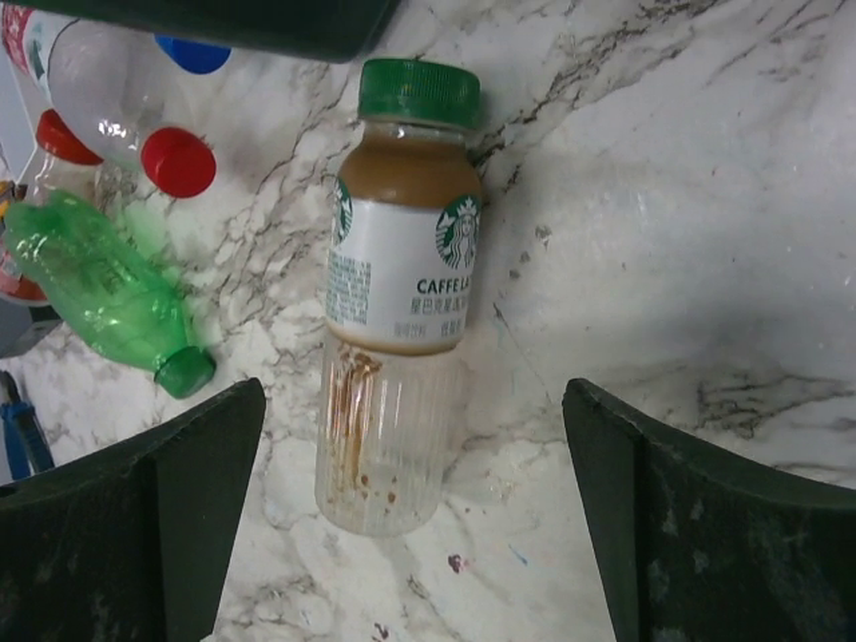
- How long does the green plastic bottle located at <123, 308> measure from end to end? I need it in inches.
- Roughly 6.3 in.
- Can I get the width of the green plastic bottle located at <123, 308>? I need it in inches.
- Just about 2.3 in.
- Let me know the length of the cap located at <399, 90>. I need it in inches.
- Roughly 1.5 in at its longest.
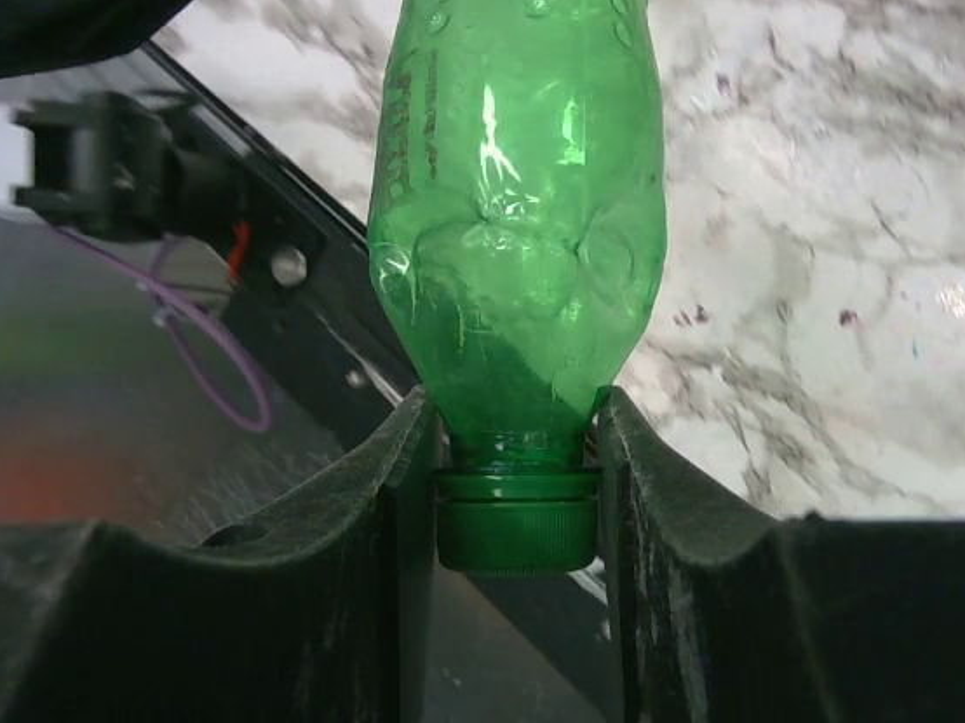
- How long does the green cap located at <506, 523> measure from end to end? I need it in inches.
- Roughly 1.1 in.
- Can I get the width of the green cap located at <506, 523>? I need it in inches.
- Just about 0.6 in.
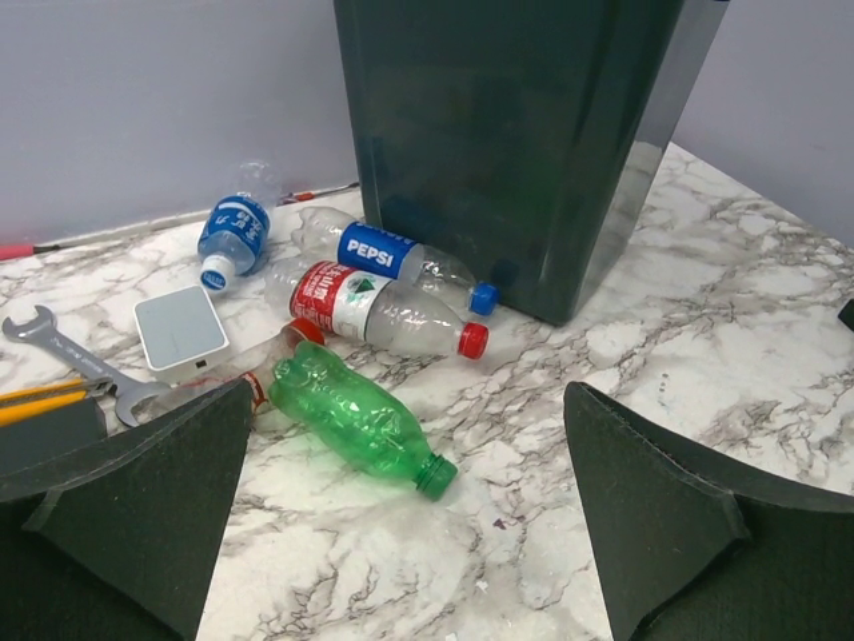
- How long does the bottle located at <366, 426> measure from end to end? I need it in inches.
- Roughly 6.2 in.
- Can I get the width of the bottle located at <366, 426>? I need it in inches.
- Just about 2.2 in.
